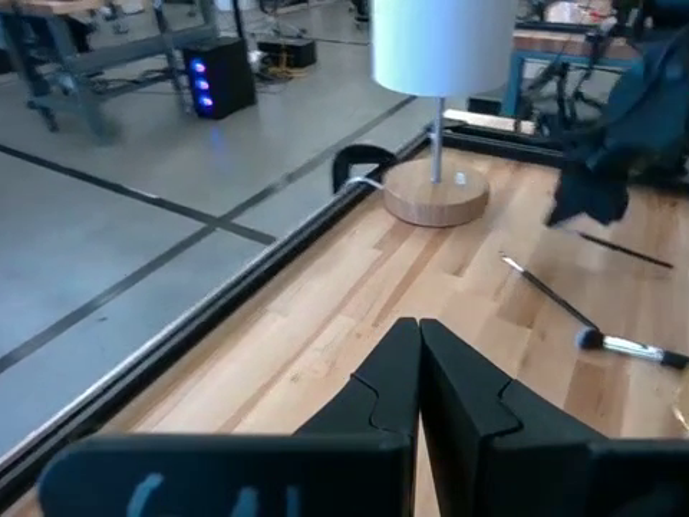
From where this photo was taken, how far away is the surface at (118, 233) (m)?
2.295
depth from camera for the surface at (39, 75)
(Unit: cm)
338.8
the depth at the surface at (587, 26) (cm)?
152.0
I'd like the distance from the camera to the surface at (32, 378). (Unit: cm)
158.8
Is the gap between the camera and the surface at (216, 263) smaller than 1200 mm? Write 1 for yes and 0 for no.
0
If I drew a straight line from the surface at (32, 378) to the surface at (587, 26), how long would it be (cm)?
219.4
